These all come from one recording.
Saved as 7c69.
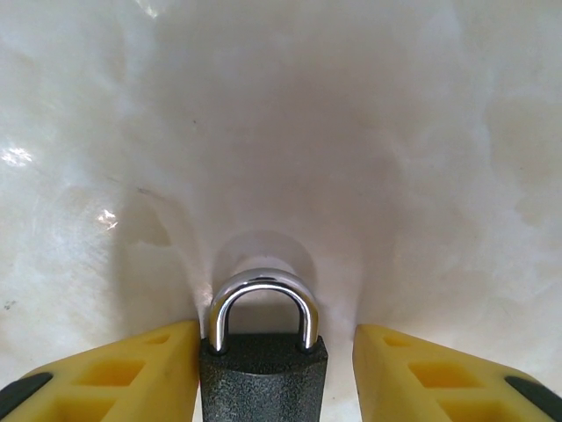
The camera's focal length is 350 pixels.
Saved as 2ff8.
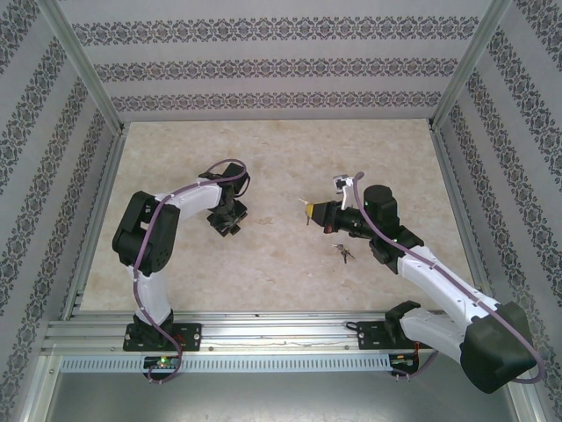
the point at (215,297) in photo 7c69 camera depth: 85 mm
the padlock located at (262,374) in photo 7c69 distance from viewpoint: 82 mm
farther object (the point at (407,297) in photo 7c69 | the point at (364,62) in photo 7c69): the point at (407,297) in photo 7c69
